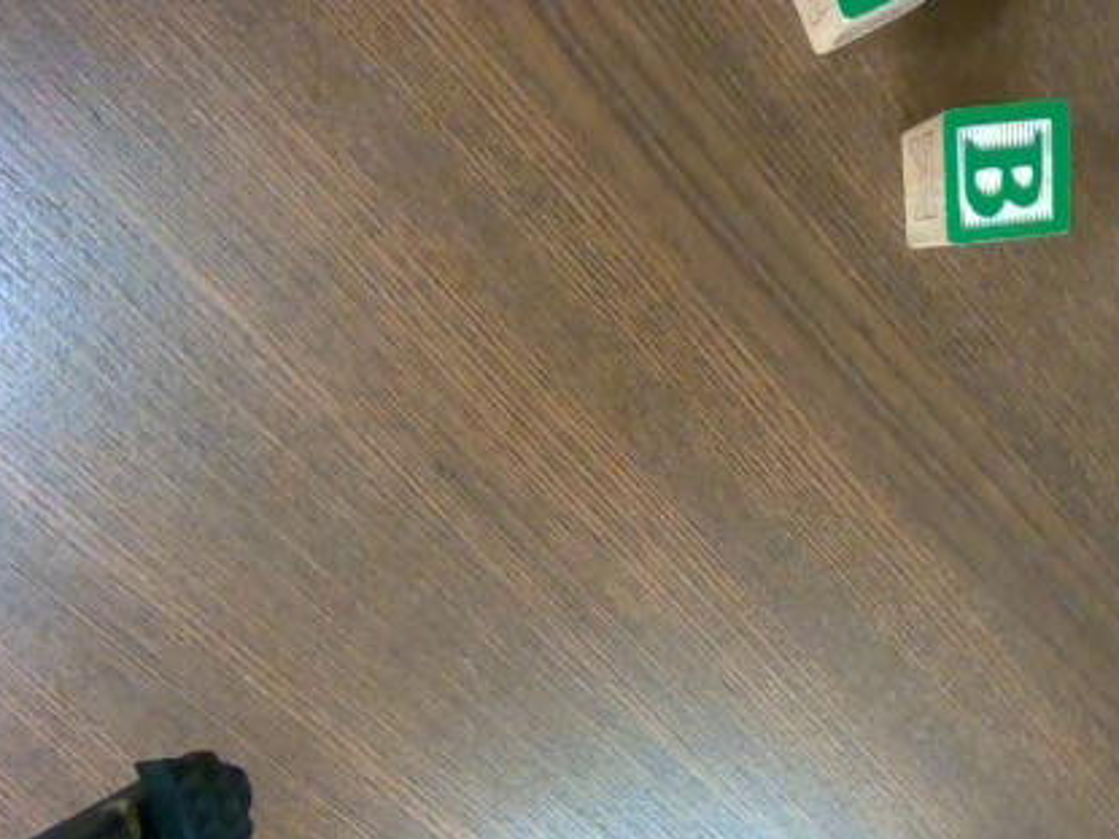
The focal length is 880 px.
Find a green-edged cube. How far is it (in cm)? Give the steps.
Location: (988, 152)
Endpoints: (903, 179), (1070, 168)
Size in the image = sqrt((1070 - 903)^2 + (179 - 168)^2) = 167 px
Physical size: about 4.0 cm
Depth = focal length * physical size / size in the image = 880 * 4.0 / 167 = 21.1 cm
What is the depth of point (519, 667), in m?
0.255
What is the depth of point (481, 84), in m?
0.219
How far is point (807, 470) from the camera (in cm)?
24.7
